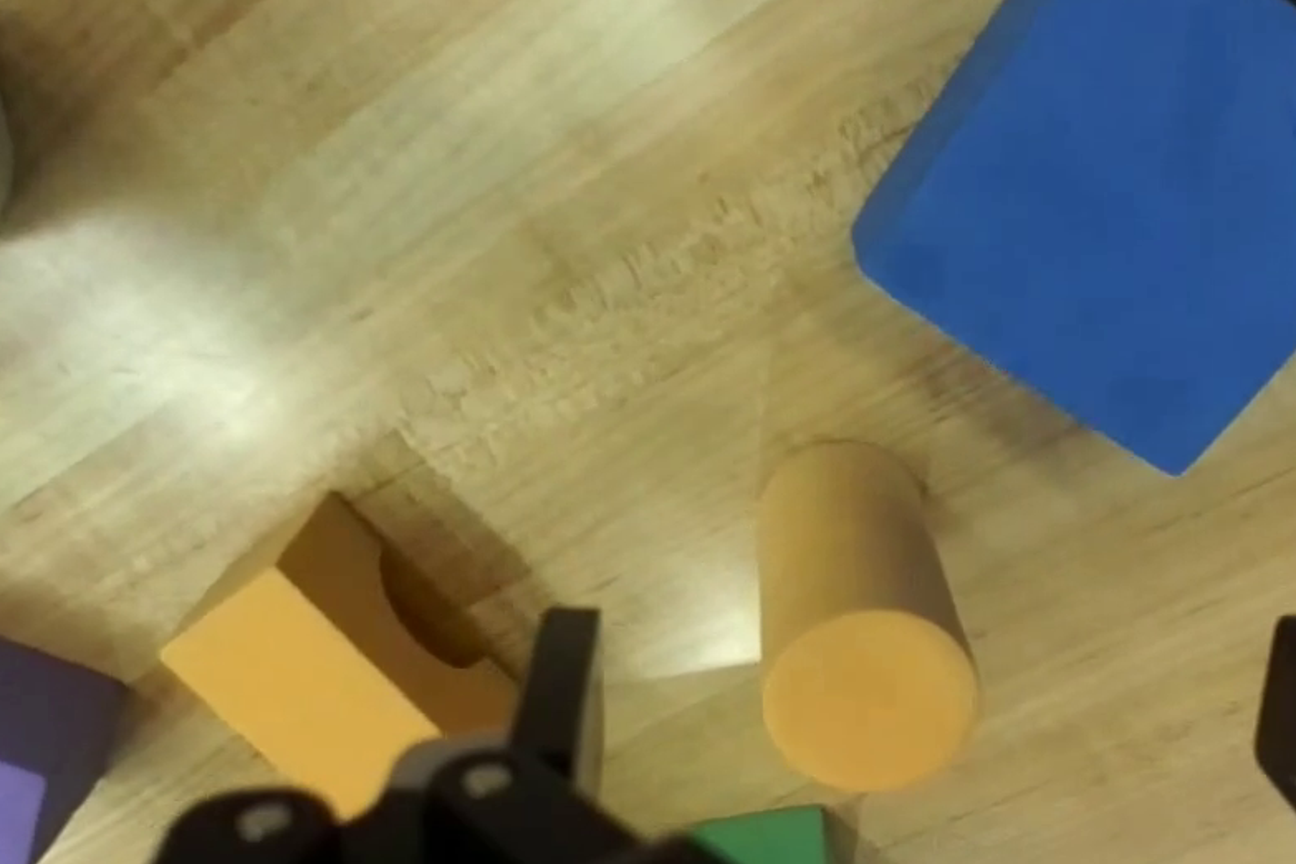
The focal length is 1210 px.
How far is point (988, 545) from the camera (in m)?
0.281
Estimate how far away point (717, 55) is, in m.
0.237
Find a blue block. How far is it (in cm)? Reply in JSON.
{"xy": [1162, 172], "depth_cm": 20.5}
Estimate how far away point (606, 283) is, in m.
0.259
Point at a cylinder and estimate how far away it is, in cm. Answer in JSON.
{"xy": [868, 661], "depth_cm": 20.6}
